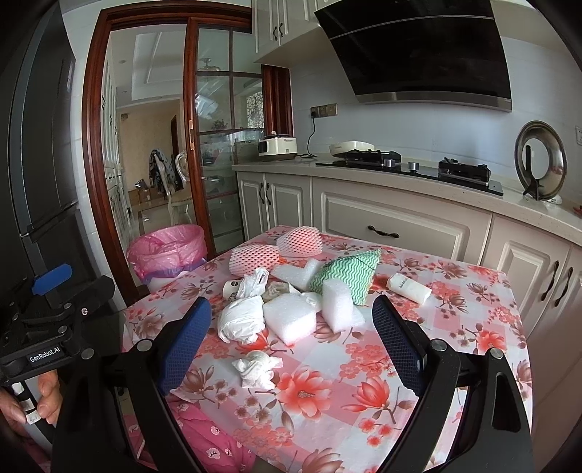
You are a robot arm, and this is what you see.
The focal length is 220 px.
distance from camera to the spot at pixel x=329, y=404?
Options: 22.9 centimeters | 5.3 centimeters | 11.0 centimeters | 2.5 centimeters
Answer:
22.9 centimeters
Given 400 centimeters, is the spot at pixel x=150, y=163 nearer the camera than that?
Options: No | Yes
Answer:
Yes
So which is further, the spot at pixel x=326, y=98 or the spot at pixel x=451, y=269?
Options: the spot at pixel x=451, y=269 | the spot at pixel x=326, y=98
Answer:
the spot at pixel x=326, y=98
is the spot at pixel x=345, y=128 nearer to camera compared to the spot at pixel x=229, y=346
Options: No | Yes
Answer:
No
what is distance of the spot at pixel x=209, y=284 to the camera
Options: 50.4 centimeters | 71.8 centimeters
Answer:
50.4 centimeters
